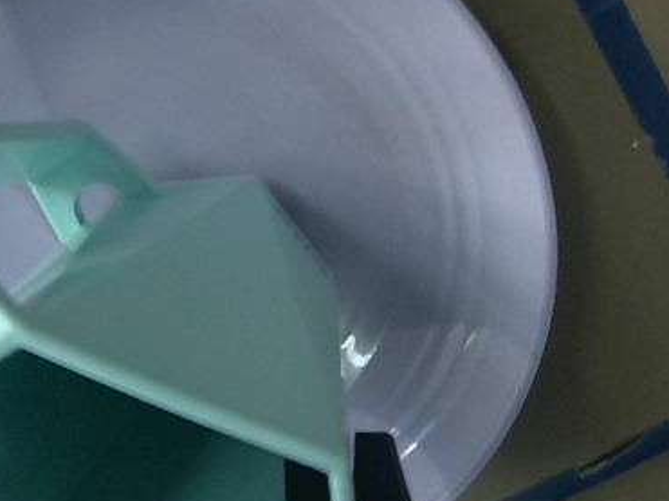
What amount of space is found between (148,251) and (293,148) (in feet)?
0.265

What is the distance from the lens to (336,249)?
0.220m

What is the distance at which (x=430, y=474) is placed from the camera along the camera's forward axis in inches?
8.98

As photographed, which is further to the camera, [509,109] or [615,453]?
[615,453]

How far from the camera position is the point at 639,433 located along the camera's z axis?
0.254m

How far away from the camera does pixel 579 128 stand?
0.215 metres

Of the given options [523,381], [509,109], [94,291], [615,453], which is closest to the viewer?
[94,291]

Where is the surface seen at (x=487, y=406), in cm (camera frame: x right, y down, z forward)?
(3.9, 3.9, 22.0)

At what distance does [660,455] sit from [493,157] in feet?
0.382

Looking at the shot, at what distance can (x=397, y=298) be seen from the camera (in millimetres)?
224

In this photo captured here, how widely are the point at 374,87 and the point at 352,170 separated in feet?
0.075

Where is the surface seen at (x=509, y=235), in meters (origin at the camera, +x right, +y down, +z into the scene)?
(0.042, -0.004, 0.204)

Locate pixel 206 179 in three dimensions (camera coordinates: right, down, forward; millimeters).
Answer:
(-33, -18, 211)

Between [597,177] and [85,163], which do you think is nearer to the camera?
[85,163]

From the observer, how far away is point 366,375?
0.234 metres

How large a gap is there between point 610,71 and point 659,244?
5.0 centimetres

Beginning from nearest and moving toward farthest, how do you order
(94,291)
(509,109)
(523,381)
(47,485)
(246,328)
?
1. (94,291)
2. (246,328)
3. (47,485)
4. (509,109)
5. (523,381)

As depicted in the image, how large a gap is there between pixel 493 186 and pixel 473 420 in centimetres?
6.3

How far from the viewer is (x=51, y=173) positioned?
186 millimetres

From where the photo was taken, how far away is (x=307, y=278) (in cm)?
18.4

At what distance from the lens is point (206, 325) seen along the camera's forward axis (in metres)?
0.130

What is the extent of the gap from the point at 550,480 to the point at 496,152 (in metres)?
0.114
